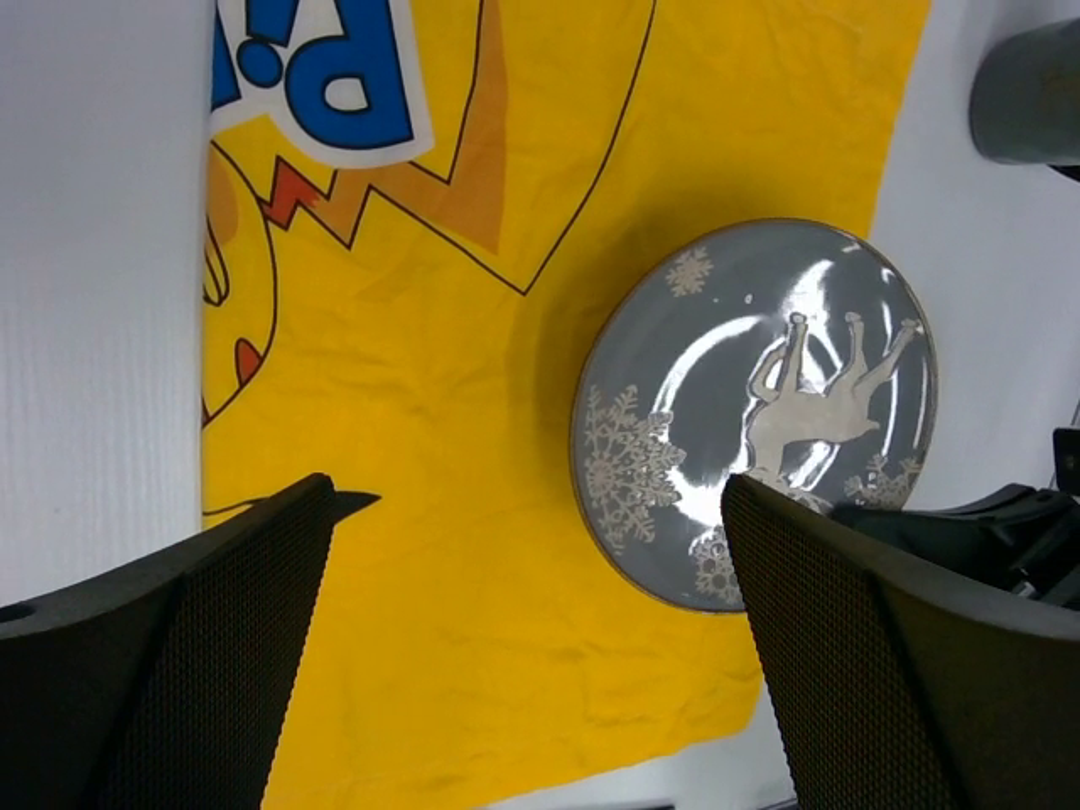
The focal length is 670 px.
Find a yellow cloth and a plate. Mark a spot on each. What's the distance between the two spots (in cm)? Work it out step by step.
Yellow cloth: pixel (485, 665), depth ≈ 39.1 cm
Plate: pixel (766, 355), depth ≈ 35.3 cm
Gap in the image plane ≈ 23.7 cm
Depth gap = 39.1 − 35.3 = 3.8 cm
Total distance = √(gap in the image plane² + depth gap²) = √(23.7² + 3.8²) = 24.0 cm
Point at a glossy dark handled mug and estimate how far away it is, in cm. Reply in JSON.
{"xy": [1025, 93], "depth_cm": 41.9}
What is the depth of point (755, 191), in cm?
38.0
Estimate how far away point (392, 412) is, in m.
0.324
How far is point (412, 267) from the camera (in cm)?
31.0
